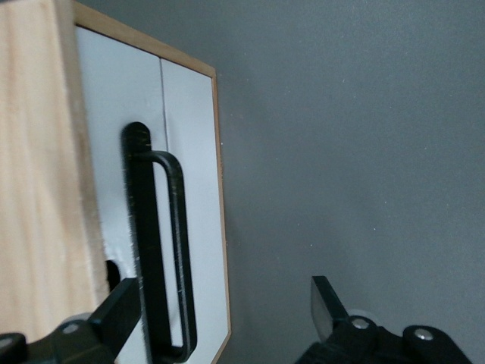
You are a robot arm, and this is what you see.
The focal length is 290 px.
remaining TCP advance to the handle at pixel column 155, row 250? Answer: Approximately 6 cm.
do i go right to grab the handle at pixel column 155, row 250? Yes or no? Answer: No.
